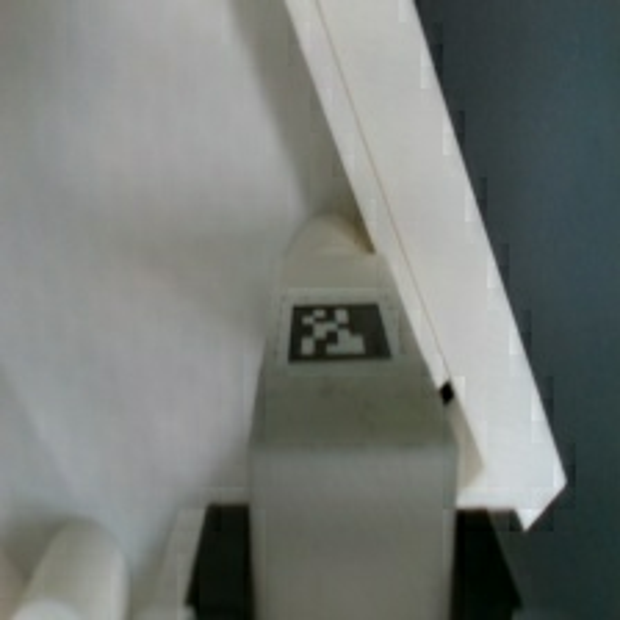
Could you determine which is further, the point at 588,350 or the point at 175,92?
the point at 588,350

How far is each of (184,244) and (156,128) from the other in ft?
0.077

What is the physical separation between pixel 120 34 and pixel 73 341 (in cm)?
6.4

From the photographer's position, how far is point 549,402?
16.9 centimetres

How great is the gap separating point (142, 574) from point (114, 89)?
0.105 m

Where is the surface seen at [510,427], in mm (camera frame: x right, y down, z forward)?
(61, 22, 137)

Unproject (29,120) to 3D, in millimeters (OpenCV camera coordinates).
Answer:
(-94, -34, 144)

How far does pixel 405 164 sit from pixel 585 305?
8.8 centimetres

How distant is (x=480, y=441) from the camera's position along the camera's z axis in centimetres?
13.8

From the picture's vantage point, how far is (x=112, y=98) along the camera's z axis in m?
0.144

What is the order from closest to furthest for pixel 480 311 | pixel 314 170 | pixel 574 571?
pixel 480 311 → pixel 314 170 → pixel 574 571

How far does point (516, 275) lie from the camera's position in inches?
6.26

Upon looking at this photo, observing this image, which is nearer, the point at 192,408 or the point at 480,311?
the point at 480,311

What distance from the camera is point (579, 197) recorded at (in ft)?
0.508

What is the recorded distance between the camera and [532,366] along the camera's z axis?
0.543 ft

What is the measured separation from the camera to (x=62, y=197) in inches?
5.88

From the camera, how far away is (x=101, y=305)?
156mm

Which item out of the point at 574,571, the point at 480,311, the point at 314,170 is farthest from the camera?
the point at 574,571

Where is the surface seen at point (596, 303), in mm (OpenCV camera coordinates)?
(104, 0, 162)

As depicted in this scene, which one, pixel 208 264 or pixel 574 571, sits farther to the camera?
pixel 574 571

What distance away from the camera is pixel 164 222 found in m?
0.152

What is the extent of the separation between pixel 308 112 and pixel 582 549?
15.1 centimetres

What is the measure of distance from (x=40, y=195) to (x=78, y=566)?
0.076 metres
